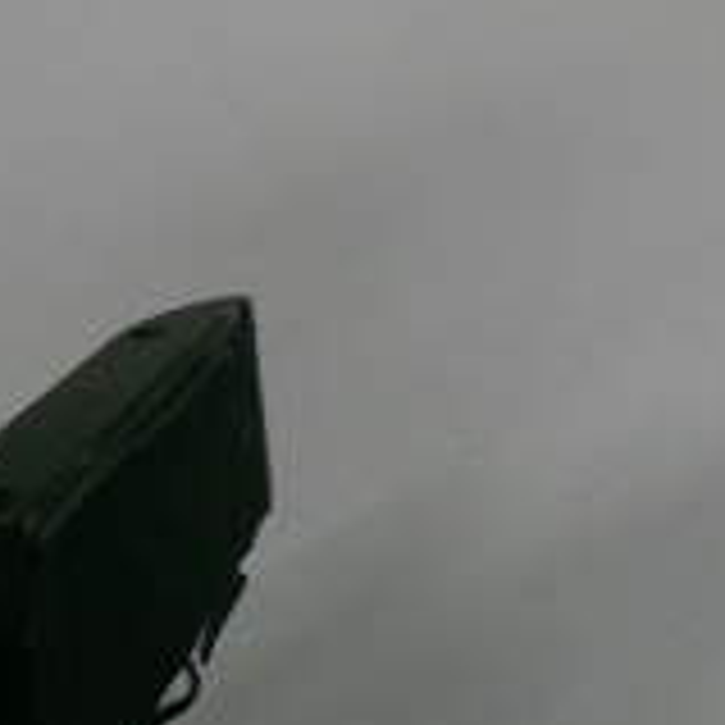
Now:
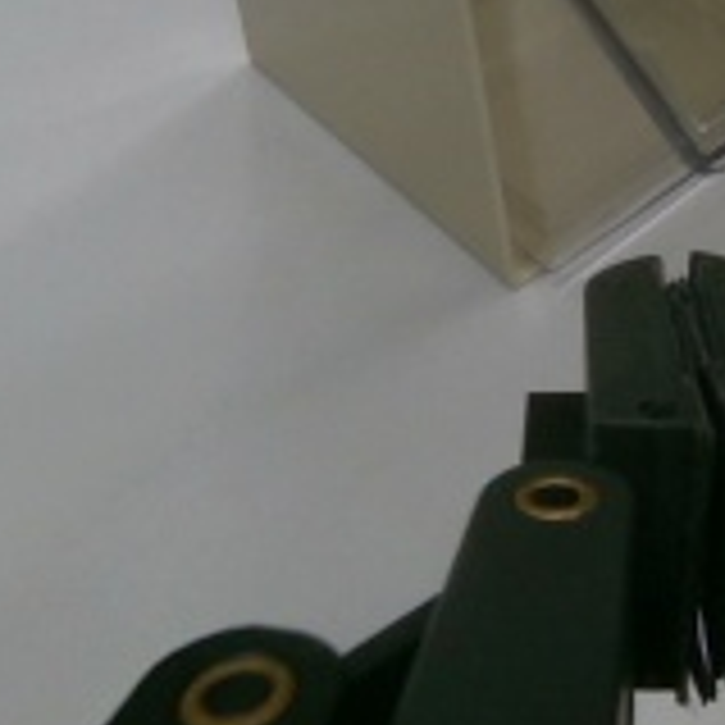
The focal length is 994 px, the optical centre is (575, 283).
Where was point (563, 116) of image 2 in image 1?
out of view
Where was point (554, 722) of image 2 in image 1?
on the gripper
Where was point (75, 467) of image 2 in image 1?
out of view
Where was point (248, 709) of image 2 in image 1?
on the gripper
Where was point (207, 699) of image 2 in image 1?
on the gripper
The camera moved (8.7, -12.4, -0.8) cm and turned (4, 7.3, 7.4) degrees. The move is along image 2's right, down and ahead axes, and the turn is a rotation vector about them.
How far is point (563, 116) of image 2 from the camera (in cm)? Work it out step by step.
In image 1: out of view, so can't triangulate
Estimated depth: about 25.6 cm
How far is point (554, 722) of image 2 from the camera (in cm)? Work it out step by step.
In image 1: it moves with the camera, so can't triangulate
Estimated depth: about 5.2 cm
